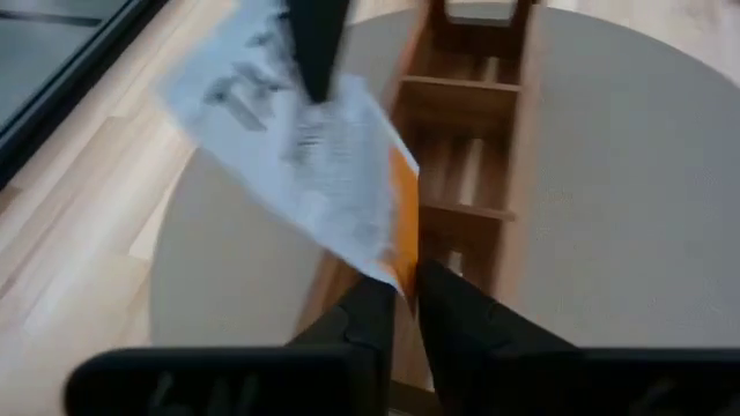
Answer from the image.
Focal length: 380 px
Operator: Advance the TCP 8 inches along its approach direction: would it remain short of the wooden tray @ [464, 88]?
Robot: no
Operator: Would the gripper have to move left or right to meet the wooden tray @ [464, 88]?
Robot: right
